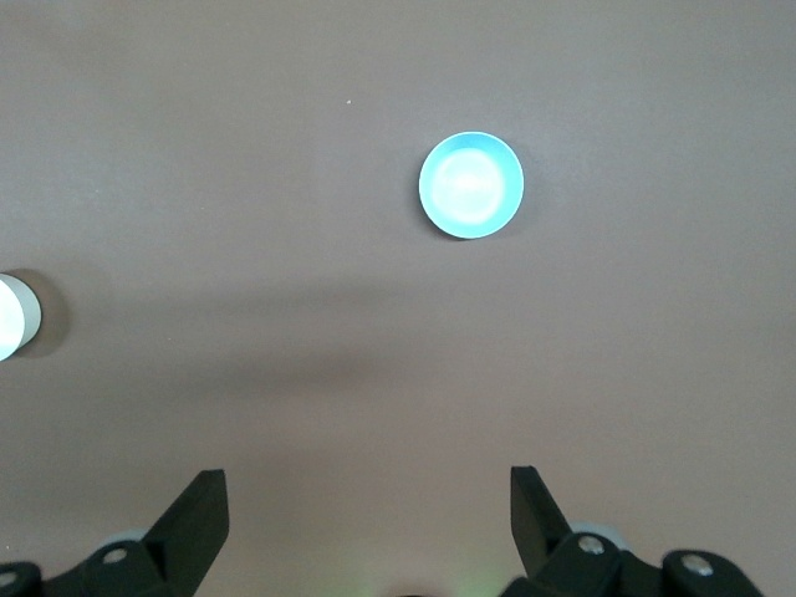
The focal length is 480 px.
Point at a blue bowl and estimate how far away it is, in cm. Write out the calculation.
Location: (470, 174)
Endpoints: (471, 132), (471, 238)
Apparent size = 238 - 132 = 106 px
Real size ≈ 12.4 cm
Distance from the camera = focal length × real size / apparent size = 480 × 12.4 / 106 = 56.2 cm
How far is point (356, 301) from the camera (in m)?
0.62
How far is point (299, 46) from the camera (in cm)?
57.0
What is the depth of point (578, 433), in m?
0.65
